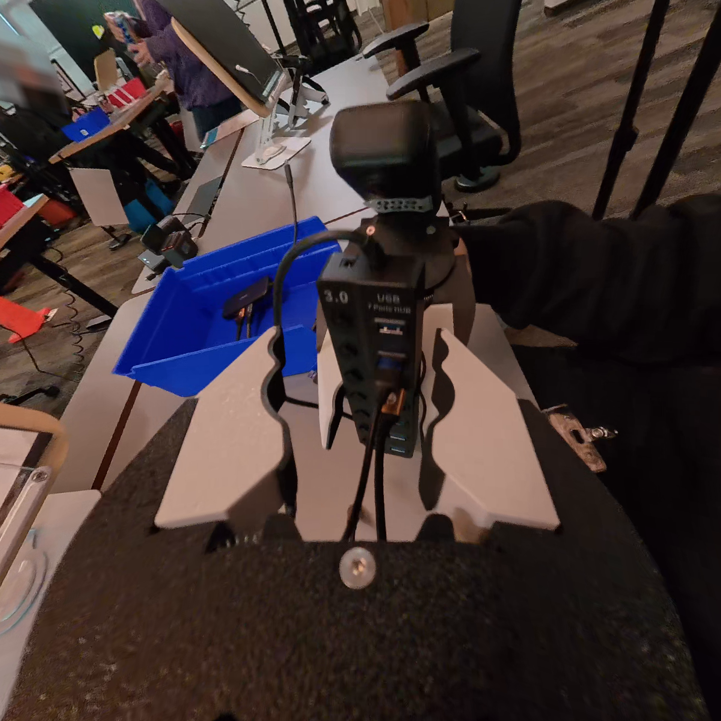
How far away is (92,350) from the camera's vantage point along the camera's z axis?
6.950 feet

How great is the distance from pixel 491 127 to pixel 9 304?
12.292 ft

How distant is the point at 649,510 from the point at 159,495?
34.3cm

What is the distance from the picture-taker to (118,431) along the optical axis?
0.486 m

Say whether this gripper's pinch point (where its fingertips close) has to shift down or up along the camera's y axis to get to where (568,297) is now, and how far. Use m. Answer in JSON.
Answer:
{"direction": "up", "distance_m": 0.041}

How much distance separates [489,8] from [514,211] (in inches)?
41.32

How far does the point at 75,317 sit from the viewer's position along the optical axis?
2.518 m

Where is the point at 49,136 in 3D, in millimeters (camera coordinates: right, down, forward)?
(-2576, -1850, 2502)

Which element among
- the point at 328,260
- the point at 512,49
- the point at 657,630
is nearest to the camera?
the point at 657,630

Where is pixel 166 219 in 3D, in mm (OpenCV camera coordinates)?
(-498, -364, 778)

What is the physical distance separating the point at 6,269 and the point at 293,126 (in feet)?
5.150

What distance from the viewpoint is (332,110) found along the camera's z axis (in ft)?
3.294

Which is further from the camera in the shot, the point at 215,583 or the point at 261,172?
the point at 261,172

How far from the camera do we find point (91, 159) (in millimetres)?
2590

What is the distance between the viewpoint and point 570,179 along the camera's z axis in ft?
4.959

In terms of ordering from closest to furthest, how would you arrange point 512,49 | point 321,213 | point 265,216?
point 321,213 → point 265,216 → point 512,49

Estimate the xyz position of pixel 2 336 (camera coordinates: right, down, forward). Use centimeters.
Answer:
(-330.8, -22.4, 279.7)

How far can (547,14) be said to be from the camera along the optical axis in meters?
2.724

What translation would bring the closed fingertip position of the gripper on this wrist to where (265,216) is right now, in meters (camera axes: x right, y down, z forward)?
(-0.233, -0.340, 0.590)

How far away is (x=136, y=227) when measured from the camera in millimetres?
3008

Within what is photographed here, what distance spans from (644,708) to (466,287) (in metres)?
0.178

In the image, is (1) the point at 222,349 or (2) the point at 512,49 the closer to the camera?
(1) the point at 222,349

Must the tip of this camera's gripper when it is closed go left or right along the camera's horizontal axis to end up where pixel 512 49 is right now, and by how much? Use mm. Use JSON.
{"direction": "right", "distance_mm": 413}

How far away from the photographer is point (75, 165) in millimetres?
2625

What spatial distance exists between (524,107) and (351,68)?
59.35 inches

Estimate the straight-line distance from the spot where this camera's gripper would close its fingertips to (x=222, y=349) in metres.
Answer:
0.257
